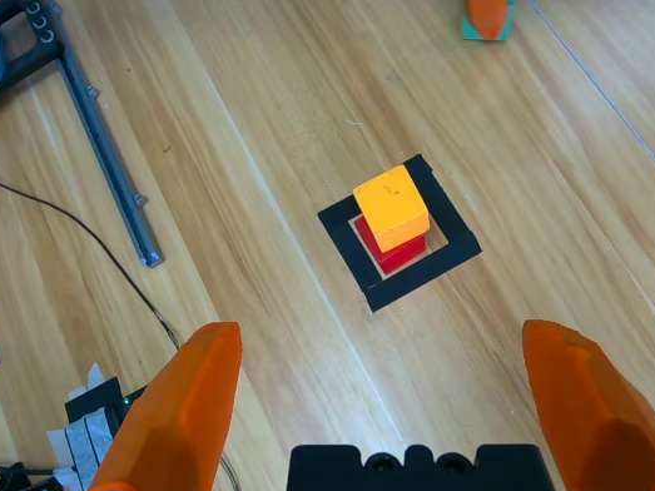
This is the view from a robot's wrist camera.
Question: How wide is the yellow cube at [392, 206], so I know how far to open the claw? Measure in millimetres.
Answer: 40 mm.

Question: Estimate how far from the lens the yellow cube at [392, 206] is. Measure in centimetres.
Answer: 33.5 cm.

